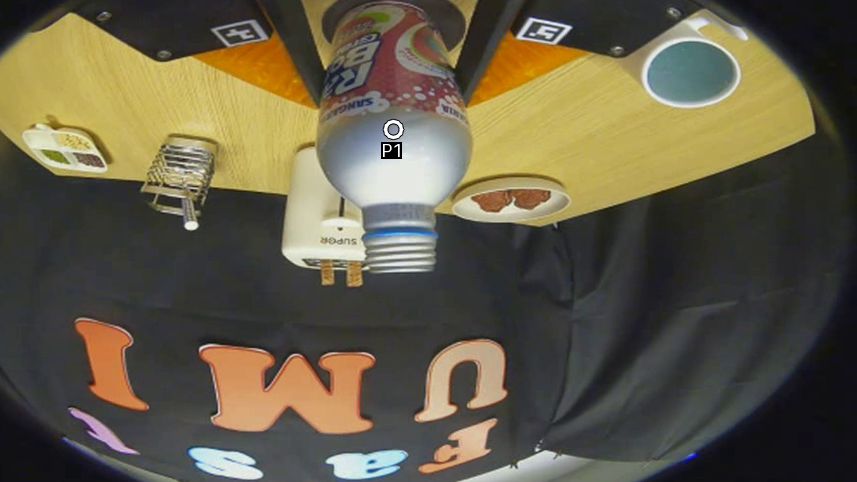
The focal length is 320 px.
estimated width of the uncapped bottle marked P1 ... 6 centimetres.
